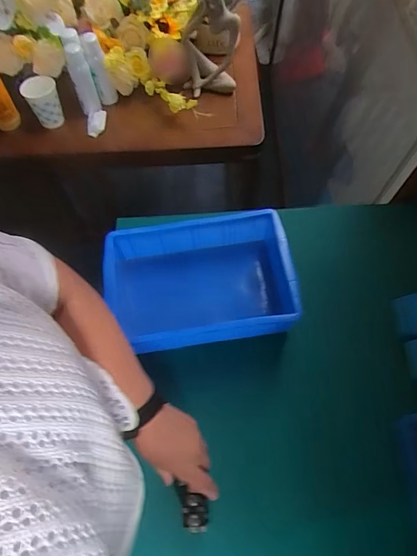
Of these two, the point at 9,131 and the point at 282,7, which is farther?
the point at 282,7

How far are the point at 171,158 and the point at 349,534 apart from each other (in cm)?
78.1

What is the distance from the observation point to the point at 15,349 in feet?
0.910

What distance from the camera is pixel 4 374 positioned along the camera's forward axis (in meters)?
0.263

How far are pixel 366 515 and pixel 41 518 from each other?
43.6 cm

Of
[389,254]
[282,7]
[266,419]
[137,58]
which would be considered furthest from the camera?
[282,7]

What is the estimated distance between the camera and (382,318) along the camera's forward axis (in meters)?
0.644

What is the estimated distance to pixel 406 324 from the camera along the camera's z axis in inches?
24.73

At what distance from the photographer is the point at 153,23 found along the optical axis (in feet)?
3.109

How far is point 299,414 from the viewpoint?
585 mm

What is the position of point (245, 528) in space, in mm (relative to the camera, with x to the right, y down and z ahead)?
(50, 334, 536)

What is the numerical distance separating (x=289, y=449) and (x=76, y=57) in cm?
89.8

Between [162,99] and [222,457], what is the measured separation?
2.602ft

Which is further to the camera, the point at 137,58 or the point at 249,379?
the point at 137,58

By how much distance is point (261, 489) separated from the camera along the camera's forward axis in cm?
55.2

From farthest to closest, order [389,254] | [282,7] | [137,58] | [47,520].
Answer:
[282,7]
[137,58]
[389,254]
[47,520]

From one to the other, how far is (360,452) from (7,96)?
1052 mm

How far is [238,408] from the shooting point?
0.601 metres

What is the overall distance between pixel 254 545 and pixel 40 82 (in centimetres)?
100.6

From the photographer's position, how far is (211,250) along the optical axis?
72.7 cm

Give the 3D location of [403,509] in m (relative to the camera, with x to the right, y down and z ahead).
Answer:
(0.245, 0.291, 0.504)

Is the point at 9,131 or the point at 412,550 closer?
the point at 412,550

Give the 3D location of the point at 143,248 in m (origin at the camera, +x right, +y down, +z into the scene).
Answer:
(-0.115, -0.053, 0.708)
